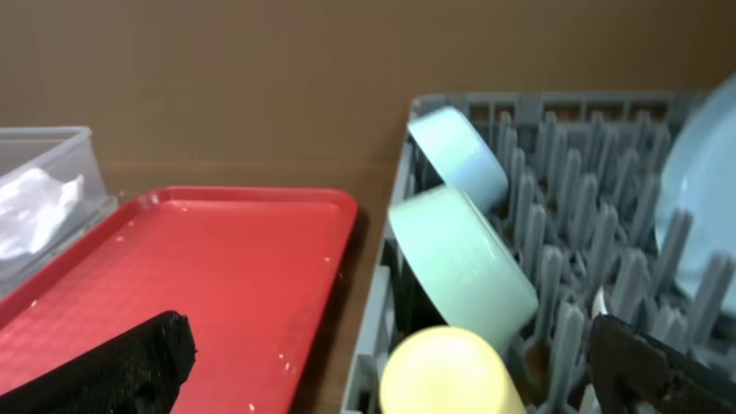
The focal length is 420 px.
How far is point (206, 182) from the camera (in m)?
0.60
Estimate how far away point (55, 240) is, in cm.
46.7
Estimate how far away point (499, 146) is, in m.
0.53
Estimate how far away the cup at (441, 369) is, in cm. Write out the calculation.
Physical size ~ 5.4 cm
Edges: (385, 369), (506, 369)
Apparent size = 506 - 385 = 121 px
Distance from the camera = focal length * physical size / apparent size = 420 * 5.4 / 121 = 18.7 cm
